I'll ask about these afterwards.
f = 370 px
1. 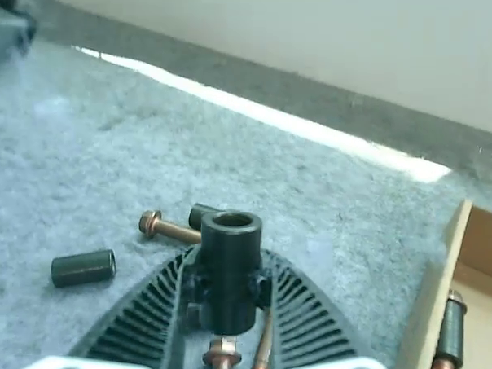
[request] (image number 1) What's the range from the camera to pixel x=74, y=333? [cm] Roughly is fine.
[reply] 21 centimetres.
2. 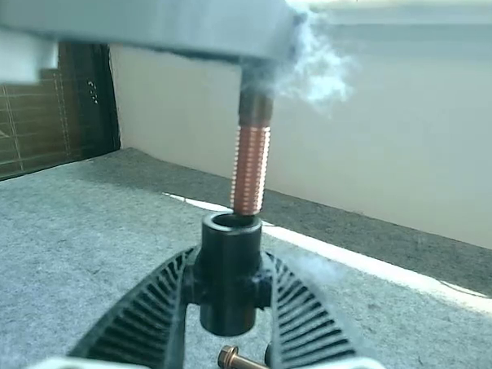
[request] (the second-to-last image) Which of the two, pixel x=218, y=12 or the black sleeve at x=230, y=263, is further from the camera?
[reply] Pixel x=218, y=12.
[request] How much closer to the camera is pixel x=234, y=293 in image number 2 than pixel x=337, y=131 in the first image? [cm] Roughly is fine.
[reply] 28 centimetres.
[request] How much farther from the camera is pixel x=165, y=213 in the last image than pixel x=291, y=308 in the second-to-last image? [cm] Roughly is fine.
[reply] 42 centimetres.
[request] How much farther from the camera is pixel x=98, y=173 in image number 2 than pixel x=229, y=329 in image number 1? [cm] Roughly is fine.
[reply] 55 centimetres.
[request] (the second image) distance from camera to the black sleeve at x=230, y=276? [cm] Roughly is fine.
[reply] 11 centimetres.
